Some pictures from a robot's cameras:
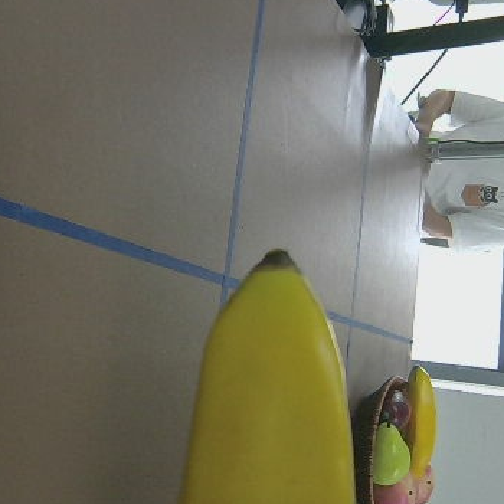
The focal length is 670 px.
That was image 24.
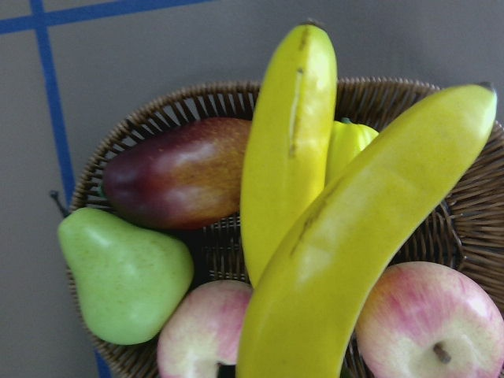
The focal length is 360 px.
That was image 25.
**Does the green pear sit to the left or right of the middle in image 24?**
Right.

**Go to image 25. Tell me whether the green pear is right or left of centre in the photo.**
Left.

